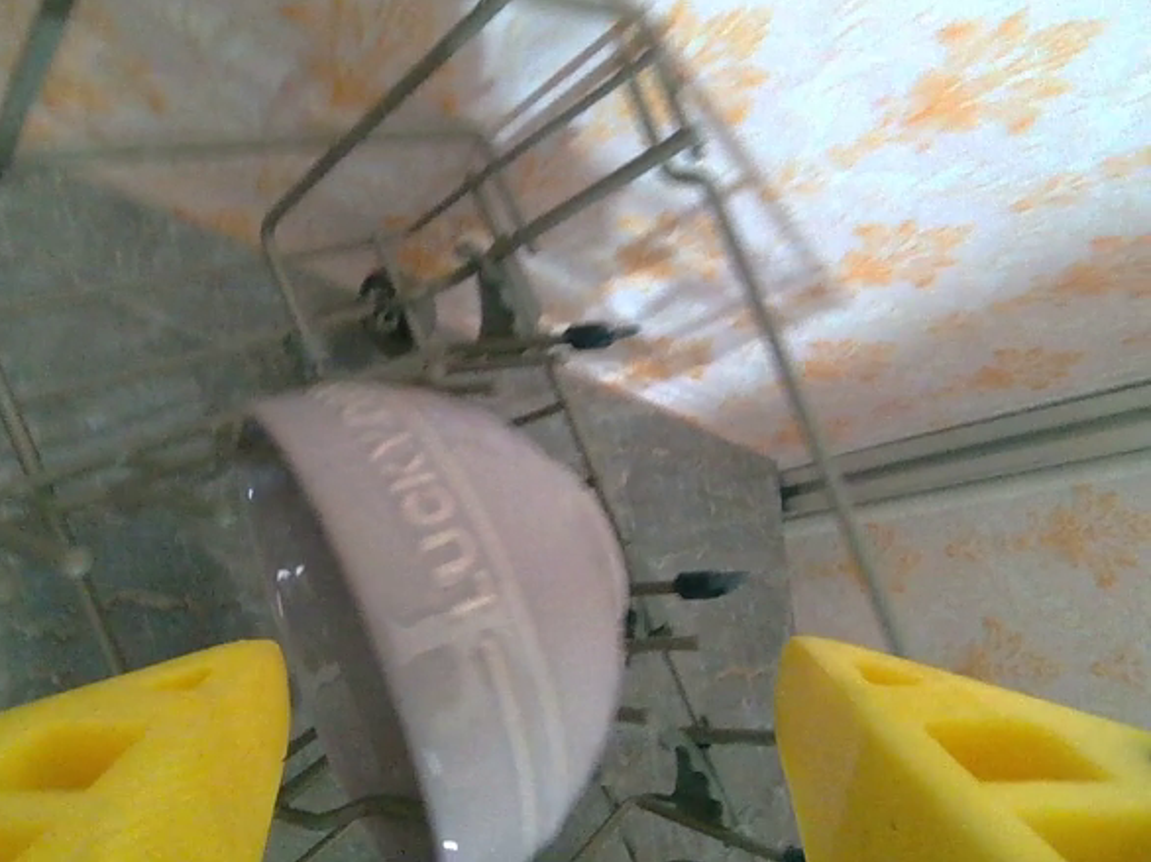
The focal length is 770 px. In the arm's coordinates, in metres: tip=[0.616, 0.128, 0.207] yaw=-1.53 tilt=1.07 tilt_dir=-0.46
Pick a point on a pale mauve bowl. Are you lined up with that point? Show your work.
Pale mauve bowl: pixel (440, 560)
Where the gripper would land if it went straight down: (384, 686)
Offset right in the image ≈ 0.008 m
Offset up in the image ≈ 0.020 m
Image right, in the arm's axes = (cos(yaw), sin(yaw)) = (cos(-1.53), sin(-1.53)) = (0.041, -0.999)
Image up, in the arm's axes = (-sin(yaw), cos(yaw)) = (0.999, 0.041)
Move = offset right × image right + offset up × image up = 0.008 × (0.041, -0.999) + 0.020 × (0.999, 0.041) = (0.020, -0.007) m
Goal = tip + move = (0.616, 0.128) + (0.020, -0.007) = (0.636, 0.121) m
Distance to move = √(0.020² + (-0.007)²) = 0.021 m
Lined up (within 0.02 m)? 0.021 ≥ 0.02, so no
